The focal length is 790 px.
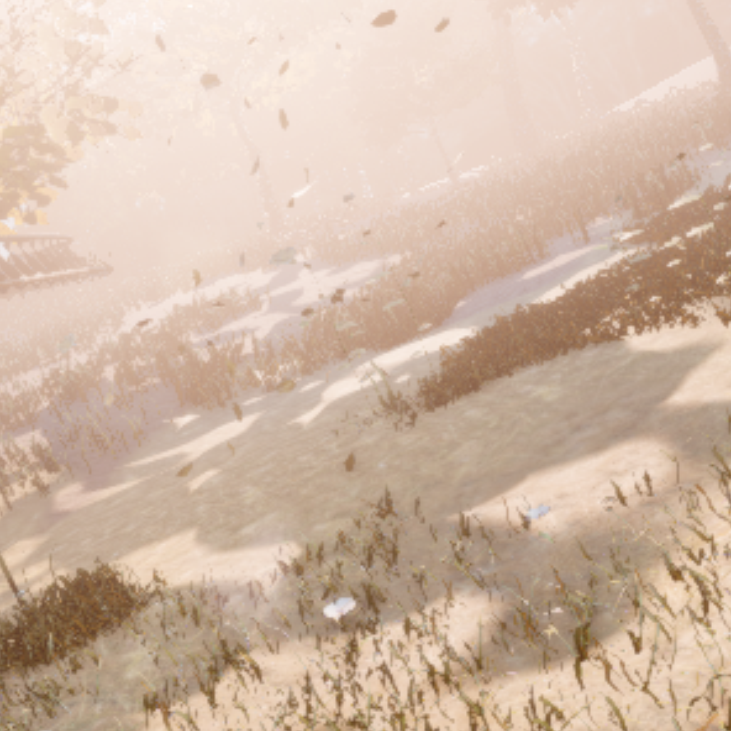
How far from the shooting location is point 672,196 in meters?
26.4

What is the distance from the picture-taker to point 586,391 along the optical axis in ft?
38.9

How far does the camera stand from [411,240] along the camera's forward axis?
36.4 meters

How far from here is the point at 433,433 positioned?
41.7ft

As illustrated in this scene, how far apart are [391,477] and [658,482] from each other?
388 cm

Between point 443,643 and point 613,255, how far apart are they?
1622cm

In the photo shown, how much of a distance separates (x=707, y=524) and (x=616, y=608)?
1.37m

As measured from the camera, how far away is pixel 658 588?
6.92 meters

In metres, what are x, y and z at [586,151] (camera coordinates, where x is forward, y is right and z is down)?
(42.78, 10.48, -10.55)

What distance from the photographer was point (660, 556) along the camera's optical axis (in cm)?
736

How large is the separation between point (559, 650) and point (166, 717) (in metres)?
3.40

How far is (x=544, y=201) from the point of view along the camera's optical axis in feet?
118

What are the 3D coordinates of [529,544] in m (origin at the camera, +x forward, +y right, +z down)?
(8.80, 1.65, 1.92)

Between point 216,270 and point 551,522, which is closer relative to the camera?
point 551,522

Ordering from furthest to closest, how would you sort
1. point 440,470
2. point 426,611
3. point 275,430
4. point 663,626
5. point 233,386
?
1. point 233,386
2. point 275,430
3. point 440,470
4. point 426,611
5. point 663,626

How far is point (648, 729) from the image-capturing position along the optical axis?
17.8ft

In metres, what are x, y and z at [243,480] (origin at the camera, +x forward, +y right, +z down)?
(14.46, -2.35, 2.15)

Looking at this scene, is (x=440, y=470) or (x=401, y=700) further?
(x=440, y=470)

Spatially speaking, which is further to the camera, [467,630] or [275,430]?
[275,430]

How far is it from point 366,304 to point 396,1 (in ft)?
117

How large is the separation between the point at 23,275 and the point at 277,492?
1695 centimetres

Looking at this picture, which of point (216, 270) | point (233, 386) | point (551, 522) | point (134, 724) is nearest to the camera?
point (134, 724)

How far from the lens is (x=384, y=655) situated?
7685 millimetres
